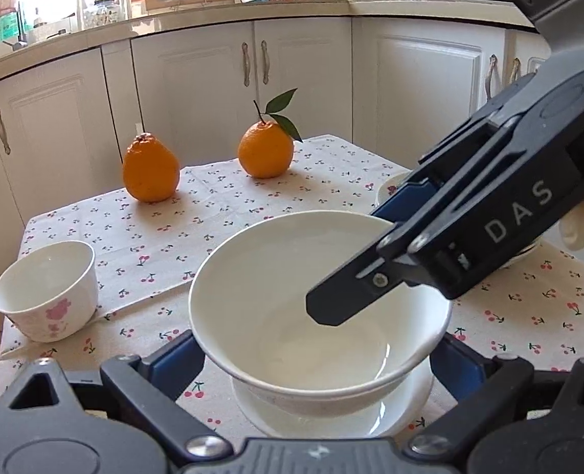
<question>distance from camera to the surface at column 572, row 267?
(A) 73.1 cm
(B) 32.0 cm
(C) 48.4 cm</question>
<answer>(B) 32.0 cm</answer>
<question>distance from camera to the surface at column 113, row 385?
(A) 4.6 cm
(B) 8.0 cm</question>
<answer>(B) 8.0 cm</answer>
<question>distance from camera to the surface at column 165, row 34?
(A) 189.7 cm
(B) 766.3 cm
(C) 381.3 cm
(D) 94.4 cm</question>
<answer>(D) 94.4 cm</answer>
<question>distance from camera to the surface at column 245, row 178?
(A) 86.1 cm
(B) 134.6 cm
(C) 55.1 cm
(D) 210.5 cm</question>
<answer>(C) 55.1 cm</answer>
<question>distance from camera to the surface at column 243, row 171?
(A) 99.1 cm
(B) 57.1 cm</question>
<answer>(B) 57.1 cm</answer>
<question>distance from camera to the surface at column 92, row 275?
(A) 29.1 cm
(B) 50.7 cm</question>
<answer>(A) 29.1 cm</answer>
